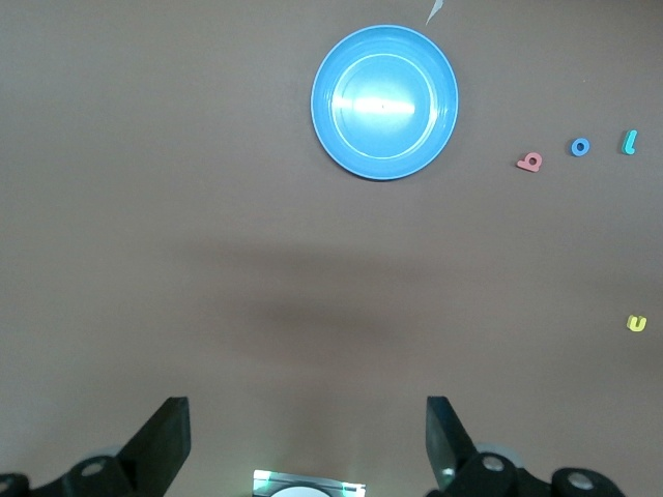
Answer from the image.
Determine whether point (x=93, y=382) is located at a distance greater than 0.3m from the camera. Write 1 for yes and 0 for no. 1
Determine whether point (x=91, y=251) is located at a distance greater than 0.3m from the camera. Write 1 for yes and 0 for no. 1
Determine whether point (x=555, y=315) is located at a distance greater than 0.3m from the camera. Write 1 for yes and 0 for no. 1
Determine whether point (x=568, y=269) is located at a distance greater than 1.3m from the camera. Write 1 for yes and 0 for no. 0
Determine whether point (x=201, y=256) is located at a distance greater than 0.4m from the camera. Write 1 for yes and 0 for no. 1
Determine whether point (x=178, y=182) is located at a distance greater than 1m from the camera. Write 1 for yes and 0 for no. 0
